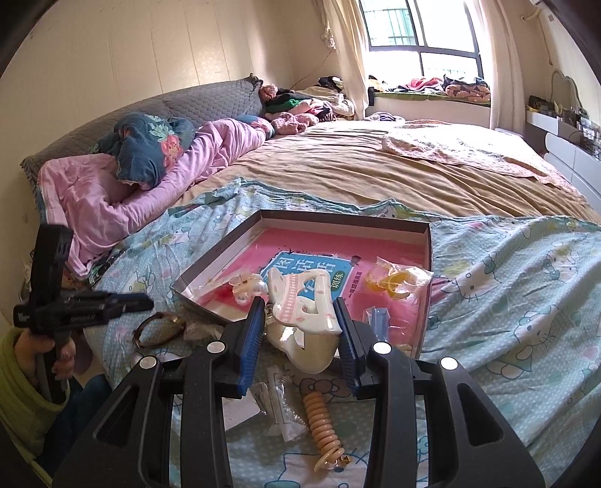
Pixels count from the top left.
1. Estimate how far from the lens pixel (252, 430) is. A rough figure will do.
approx. 0.15 metres
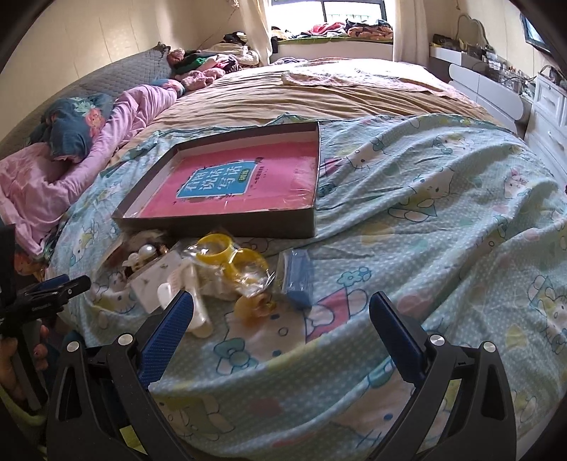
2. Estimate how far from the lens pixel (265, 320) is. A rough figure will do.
approx. 0.17 metres
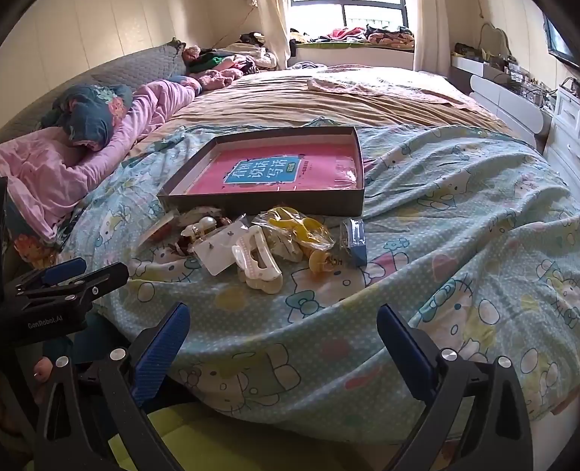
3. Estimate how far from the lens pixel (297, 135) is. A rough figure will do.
approx. 0.43 metres
